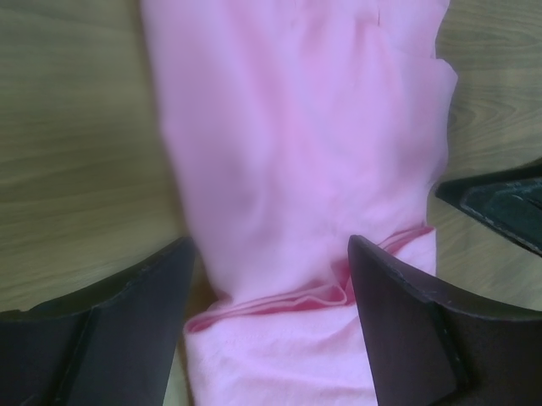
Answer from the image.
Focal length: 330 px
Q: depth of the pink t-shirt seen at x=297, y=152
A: 201 mm
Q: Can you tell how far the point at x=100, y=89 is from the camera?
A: 152 mm
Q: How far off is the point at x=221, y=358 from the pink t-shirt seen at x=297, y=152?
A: 127 mm
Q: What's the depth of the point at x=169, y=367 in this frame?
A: 116 mm
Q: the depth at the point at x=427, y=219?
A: 311 mm
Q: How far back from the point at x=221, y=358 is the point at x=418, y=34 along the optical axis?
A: 65 mm
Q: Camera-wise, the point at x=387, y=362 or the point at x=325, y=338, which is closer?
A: the point at x=387, y=362
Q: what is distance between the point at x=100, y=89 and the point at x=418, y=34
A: 227 mm
